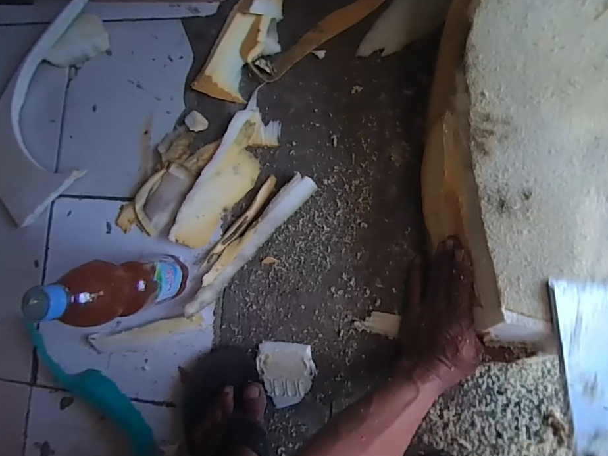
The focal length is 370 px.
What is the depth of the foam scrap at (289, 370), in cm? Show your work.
Edge pixels: (282, 341), (282, 408)
Real size ~ 9.4 cm
Apparent size = 408 - 341 = 67 px
Distance = focal length * real size / apparent size = 370 * 9.4 / 67 = 51.9 cm
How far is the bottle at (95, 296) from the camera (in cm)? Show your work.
Edge pixels: (23, 317), (183, 263)
Real size ~ 19.9 cm
Apparent size = sqrt((183 - 23)**2 + (317 - 263)**2) = 169 px
Distance = focal length * real size / apparent size = 370 * 19.9 / 169 = 43.6 cm
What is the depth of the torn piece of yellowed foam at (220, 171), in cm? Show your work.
Edge pixels: (257, 90), (168, 239)
Real size ~ 26.2 cm
Apparent size = sqrt((257 - 168)**2 + (239 - 90)**2) = 174 px
Distance = focal length * real size / apparent size = 370 * 26.2 / 174 = 55.7 cm
